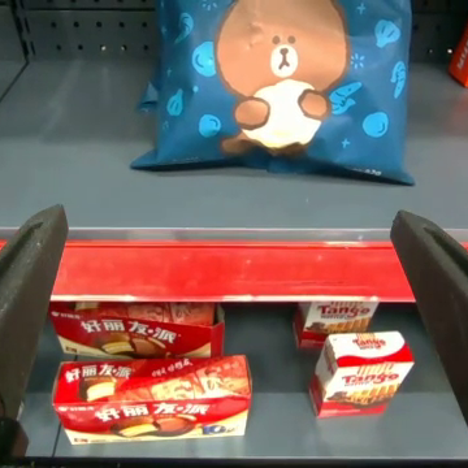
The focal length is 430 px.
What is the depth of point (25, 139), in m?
0.365
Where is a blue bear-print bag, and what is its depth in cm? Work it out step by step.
Pixel: (280, 79)
Edges: (155, 92), (406, 92)
Apparent span = 406 - 155 = 251 px
Physical span ≈ 17.3 cm
Depth = focal length * physical span / apparent span = 430 * 17.3 / 251 = 29.6 cm
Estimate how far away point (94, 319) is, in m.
0.596
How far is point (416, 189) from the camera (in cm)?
30.7
